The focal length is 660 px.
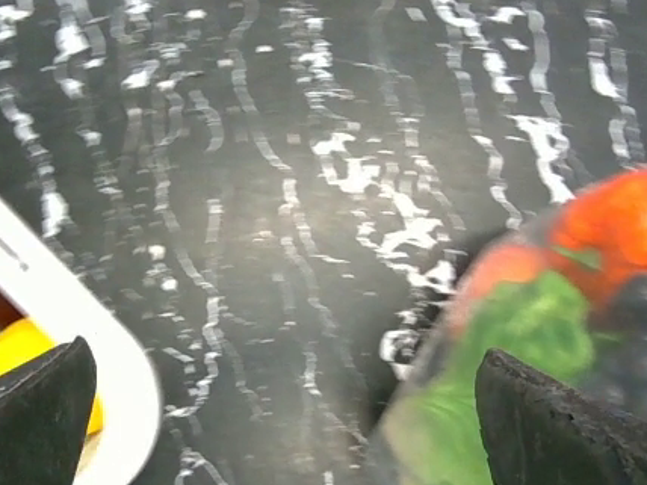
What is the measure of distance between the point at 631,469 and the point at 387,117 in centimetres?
36.6

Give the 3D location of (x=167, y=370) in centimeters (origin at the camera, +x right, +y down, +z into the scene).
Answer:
(-9.9, 8.1, 40.3)

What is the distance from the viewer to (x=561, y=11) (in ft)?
1.476

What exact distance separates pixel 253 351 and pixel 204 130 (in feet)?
0.470

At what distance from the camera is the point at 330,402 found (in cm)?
41.4

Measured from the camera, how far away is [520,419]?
0.120 m

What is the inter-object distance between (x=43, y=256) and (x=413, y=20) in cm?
28.9

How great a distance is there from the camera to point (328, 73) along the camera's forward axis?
42.8 cm

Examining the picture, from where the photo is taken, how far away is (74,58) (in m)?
0.409

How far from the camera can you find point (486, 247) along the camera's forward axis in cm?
43.2

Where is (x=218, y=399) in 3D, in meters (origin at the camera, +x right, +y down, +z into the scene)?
(-0.067, 0.099, 0.406)

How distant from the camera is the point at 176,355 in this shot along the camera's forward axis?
40.5cm

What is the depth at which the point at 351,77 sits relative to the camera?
43.0 centimetres

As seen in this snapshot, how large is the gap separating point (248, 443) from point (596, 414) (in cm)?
33.4

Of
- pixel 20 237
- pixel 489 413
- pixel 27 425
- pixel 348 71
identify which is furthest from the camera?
pixel 348 71

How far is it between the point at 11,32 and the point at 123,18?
0.230 feet

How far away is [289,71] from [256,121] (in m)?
0.039

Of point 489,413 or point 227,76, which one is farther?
point 227,76

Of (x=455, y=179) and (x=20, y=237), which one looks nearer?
(x=20, y=237)

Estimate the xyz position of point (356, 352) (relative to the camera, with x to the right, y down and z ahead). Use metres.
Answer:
(0.020, 0.071, 0.418)

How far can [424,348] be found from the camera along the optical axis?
0.409m

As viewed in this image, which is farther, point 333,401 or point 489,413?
point 333,401

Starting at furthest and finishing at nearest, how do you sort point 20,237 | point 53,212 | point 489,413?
1. point 53,212
2. point 20,237
3. point 489,413
